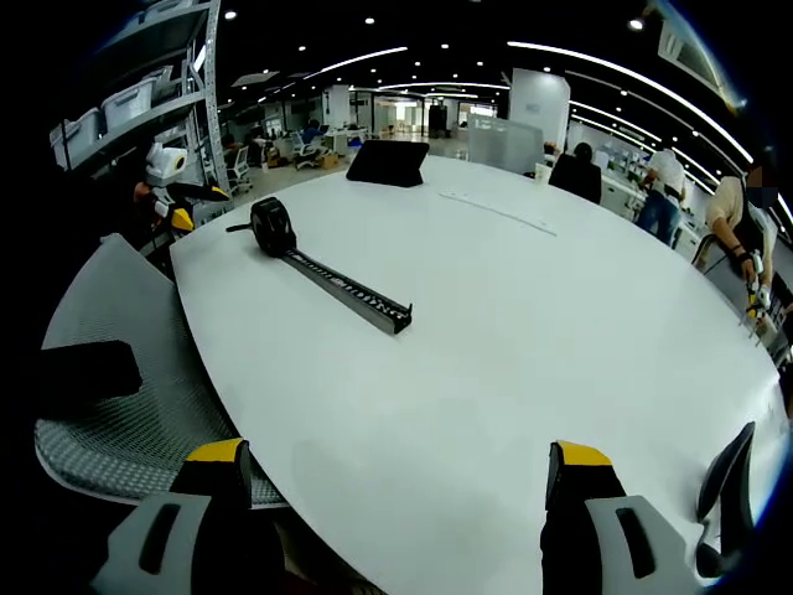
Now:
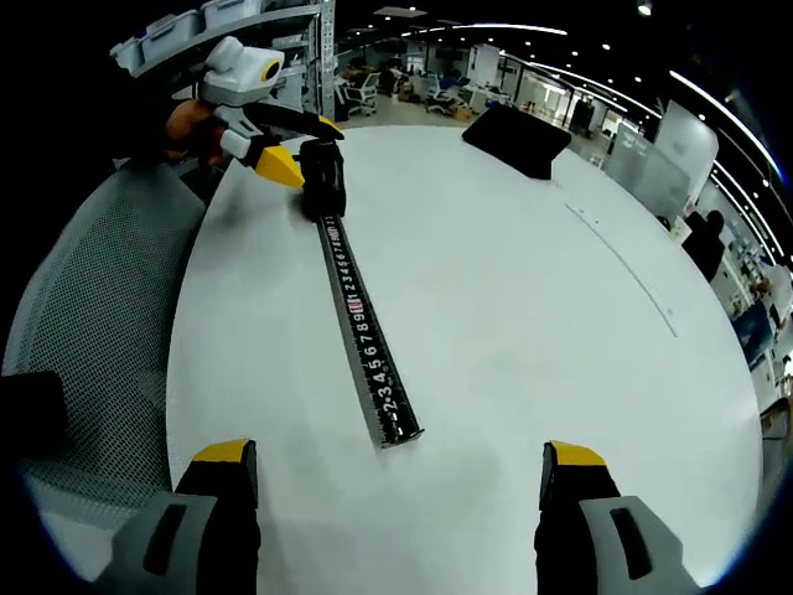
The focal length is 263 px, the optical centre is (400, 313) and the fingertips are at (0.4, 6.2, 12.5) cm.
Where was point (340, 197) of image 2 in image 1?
[291, 236]
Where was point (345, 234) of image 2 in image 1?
[309, 258]
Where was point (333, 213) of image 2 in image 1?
[291, 247]
